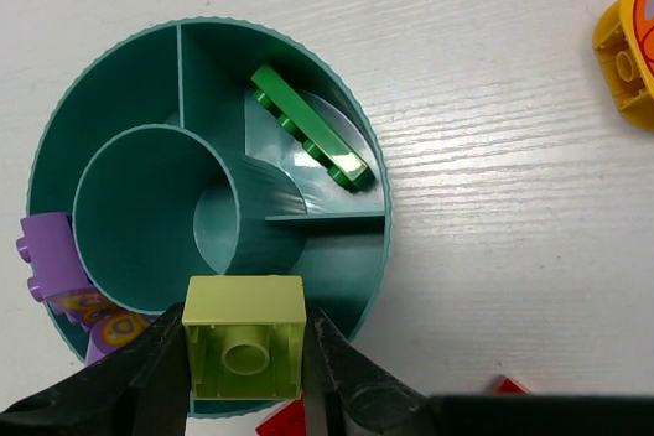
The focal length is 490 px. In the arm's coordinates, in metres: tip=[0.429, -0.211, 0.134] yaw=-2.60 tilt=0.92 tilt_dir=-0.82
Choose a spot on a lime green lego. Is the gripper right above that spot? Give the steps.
Lime green lego: pixel (243, 322)
Spot straight below the gripper: (248, 316)
Error right in the image ≈ 0.005 m
Error up in the image ≈ 0.001 m
Image right, in the arm's axes = (cos(yaw), sin(yaw)) = (cos(-2.60), sin(-2.60)) = (-0.857, -0.516)
Image up, in the arm's axes = (-sin(yaw), cos(yaw)) = (0.516, -0.857)
Move = error right × image right + error up × image up = 0.005 × (-0.857, -0.516) + 0.001 × (0.516, -0.857) = (-0.004, -0.003) m
New position = tip + move = (0.429, -0.211) + (-0.004, -0.003) = (0.425, -0.214) m
Length of the move = √((-0.004)² + (-0.003)²) = 0.005 m
Lined up (within 0.02 m)? 0.005 < 0.02, so yes
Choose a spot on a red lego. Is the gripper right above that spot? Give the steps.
Red lego: pixel (281, 430)
Spot straight below the gripper: (248, 316)
Error right in the image ≈ -0.015 m (measured in the arm's xy plane; from this camera angle, the point appears right of the landing spot)
Error up in the image ≈ -0.070 m
Image right, in the arm's axes = (cos(yaw), sin(yaw)) = (cos(-2.60), sin(-2.60)) = (-0.857, -0.516)
Image up, in the arm's axes = (-sin(yaw), cos(yaw)) = (0.516, -0.857)
Move = error right × image right + error up × image up = -0.015 × (-0.857, -0.516) + (-0.070) × (0.516, -0.857) = (-0.023, 0.068) m
New position = tip + move = (0.429, -0.211) + (-0.023, 0.068) = (0.406, -0.143) m
Length of the move = √((-0.023)² + 0.068²) = 0.072 m
Lined up (within 0.02 m)? 0.072 ≥ 0.02, so no
